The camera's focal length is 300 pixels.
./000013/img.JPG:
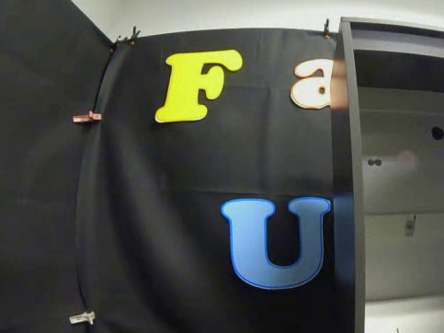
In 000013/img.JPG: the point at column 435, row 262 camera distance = 21.7 inches.
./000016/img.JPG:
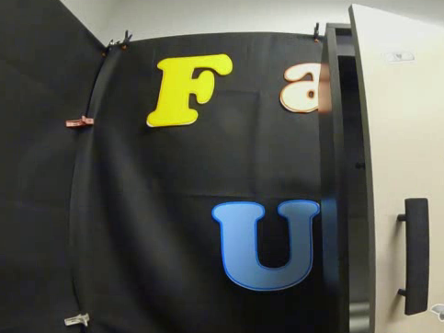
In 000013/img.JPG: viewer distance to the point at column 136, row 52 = 42.8 inches.
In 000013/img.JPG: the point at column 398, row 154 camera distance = 25.1 inches.
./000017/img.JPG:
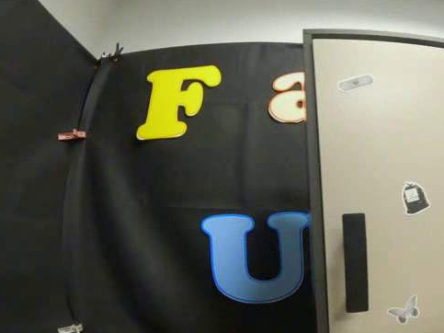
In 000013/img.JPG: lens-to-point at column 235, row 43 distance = 41.2 inches.
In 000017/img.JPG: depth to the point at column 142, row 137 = 40.0 inches.
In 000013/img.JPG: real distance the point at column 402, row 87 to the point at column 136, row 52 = 38.5 inches.
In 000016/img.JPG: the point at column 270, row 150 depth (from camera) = 36.8 inches.
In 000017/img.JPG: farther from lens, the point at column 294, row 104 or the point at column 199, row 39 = The point at column 199, row 39.
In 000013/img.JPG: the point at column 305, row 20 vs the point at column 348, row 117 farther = The point at column 305, row 20.
